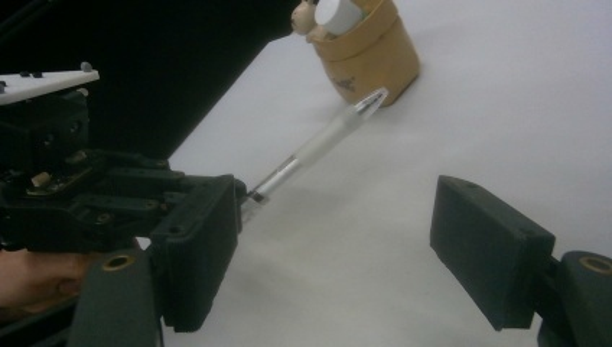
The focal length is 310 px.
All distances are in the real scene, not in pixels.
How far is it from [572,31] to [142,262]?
0.951ft

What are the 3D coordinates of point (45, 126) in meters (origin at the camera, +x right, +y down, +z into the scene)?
(-0.139, -0.026, 0.167)

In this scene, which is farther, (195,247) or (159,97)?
(159,97)

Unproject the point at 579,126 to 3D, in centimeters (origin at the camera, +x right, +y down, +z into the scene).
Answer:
(15.0, -2.6, 17.0)

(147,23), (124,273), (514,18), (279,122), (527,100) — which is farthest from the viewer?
(147,23)

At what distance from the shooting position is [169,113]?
44.43 inches

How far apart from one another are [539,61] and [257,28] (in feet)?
4.046

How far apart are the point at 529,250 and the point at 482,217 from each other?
0.013 meters

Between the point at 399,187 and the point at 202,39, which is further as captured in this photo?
the point at 202,39

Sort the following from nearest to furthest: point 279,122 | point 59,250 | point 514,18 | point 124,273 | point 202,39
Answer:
point 124,273 → point 59,250 → point 514,18 → point 279,122 → point 202,39

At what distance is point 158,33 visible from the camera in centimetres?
105.7

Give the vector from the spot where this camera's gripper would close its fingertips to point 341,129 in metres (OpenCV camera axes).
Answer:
(0.008, -0.030, 0.038)

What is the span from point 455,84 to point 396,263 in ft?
0.509

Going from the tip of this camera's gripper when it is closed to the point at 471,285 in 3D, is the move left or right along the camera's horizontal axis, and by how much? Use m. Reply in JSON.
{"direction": "right", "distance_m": 0.035}

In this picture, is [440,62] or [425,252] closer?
[425,252]

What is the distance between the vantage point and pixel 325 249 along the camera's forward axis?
0.217m

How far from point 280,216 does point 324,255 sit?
0.214 feet

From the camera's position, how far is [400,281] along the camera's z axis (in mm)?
173

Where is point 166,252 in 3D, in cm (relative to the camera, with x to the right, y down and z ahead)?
(-2.9, 1.6, 6.6)

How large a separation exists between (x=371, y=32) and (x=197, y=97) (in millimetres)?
1062

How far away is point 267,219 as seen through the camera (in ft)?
0.900

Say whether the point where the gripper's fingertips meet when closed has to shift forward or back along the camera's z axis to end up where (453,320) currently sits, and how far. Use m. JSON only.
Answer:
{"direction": "forward", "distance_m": 0.034}

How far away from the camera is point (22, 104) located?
0.166 metres

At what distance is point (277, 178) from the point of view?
167mm

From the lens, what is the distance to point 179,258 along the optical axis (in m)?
0.066

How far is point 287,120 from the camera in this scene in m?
0.372

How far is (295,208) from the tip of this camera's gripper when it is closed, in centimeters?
15.3
